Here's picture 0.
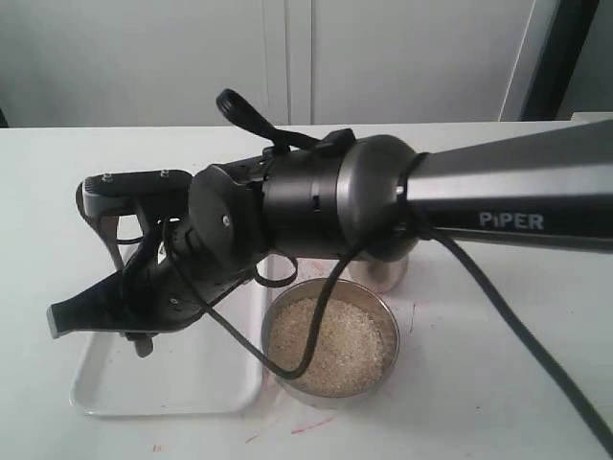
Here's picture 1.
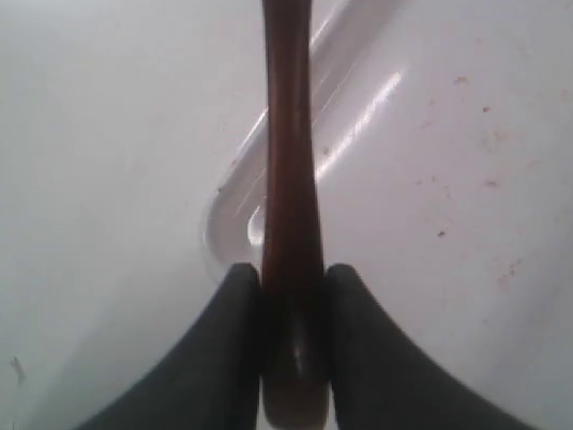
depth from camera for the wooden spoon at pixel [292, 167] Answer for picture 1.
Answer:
About 108 mm
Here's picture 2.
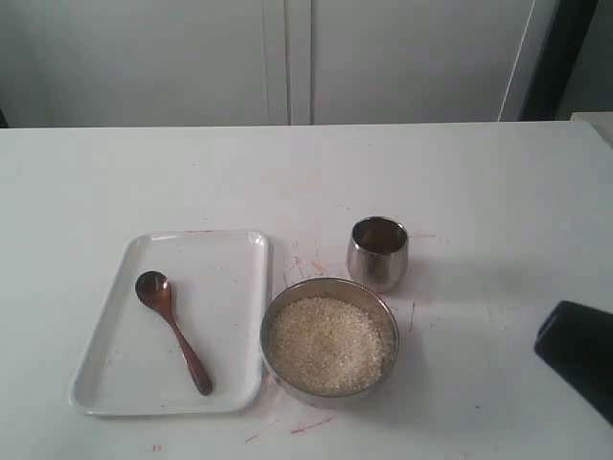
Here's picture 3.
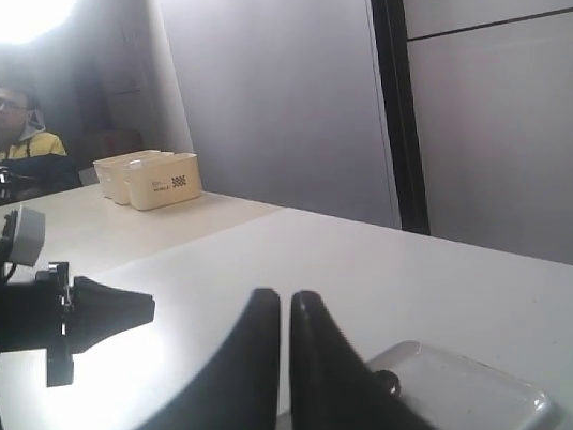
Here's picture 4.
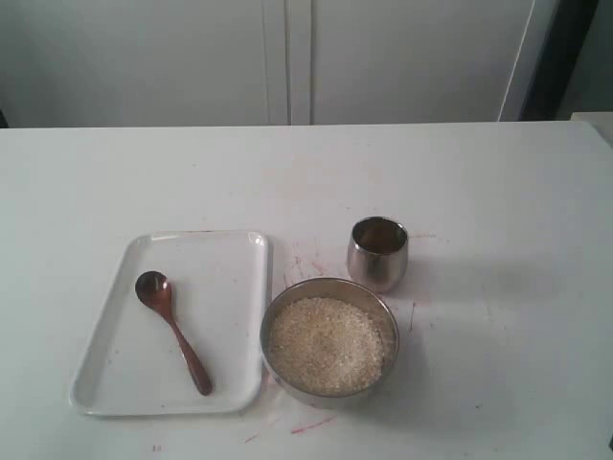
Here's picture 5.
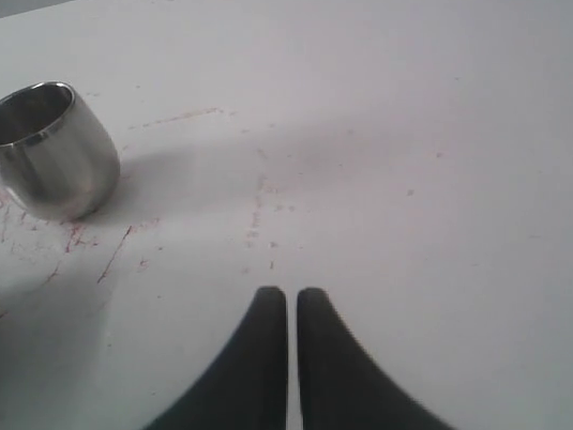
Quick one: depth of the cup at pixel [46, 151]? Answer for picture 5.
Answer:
About 329 mm
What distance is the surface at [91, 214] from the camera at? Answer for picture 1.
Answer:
About 288 mm
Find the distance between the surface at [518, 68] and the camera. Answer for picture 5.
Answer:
About 405 mm
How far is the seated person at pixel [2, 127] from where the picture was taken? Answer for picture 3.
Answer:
About 2906 mm
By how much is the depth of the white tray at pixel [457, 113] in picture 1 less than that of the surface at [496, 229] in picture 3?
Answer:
1234 mm
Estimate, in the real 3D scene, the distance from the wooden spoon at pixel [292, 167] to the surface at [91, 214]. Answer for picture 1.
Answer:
About 209 mm
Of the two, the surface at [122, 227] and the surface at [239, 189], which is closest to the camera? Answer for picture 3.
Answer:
The surface at [122, 227]
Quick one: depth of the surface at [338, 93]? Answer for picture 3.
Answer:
About 1769 mm
